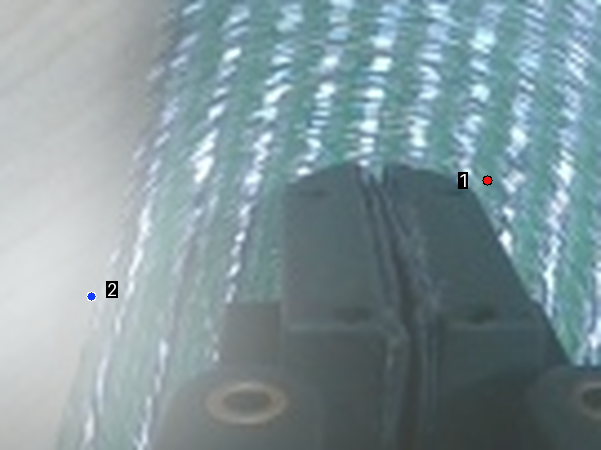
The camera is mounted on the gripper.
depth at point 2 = 5.0 inches
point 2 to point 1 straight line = 2.1 inches
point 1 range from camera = 4.8 inches
